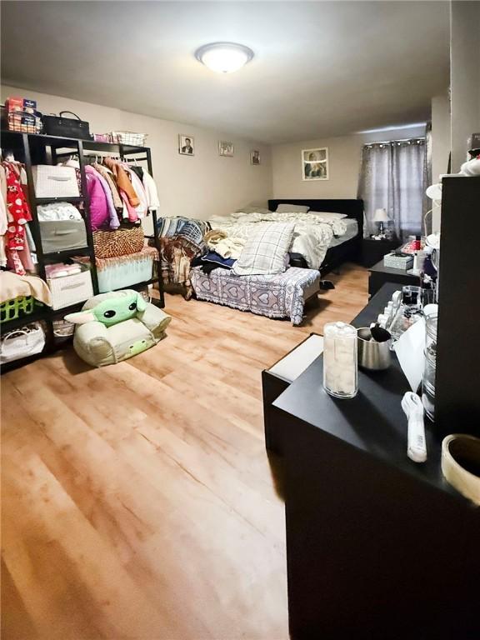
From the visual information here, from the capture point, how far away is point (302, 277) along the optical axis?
11.1 feet

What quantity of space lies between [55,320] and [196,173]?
130 inches

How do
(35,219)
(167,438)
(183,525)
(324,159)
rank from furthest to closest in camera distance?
(324,159), (35,219), (167,438), (183,525)

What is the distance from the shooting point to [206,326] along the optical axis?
11.0 ft

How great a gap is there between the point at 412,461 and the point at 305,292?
2808 millimetres

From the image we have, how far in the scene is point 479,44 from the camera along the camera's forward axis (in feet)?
5.33

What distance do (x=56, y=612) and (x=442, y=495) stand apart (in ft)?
4.08

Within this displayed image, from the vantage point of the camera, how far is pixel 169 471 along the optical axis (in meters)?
1.63

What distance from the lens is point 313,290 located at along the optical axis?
11.8 ft

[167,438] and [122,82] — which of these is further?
[122,82]

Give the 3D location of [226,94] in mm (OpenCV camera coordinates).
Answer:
(-138, -2256, 3428)

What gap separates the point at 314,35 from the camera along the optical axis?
2225mm

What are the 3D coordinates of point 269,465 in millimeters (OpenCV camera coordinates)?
(141, 693, 1633)

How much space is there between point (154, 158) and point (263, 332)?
2.91 meters

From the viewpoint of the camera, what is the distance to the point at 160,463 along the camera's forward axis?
5.49 ft

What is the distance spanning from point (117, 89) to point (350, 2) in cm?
218

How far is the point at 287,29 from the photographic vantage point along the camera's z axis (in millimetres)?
2131

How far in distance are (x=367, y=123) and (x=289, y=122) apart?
1.21 meters

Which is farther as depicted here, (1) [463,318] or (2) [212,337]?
(2) [212,337]

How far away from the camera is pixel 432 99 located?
12.5 feet

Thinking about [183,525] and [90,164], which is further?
[90,164]

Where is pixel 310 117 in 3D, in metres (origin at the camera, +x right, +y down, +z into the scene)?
(0.92, -2.63, 4.46)

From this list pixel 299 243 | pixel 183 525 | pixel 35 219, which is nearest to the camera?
pixel 183 525
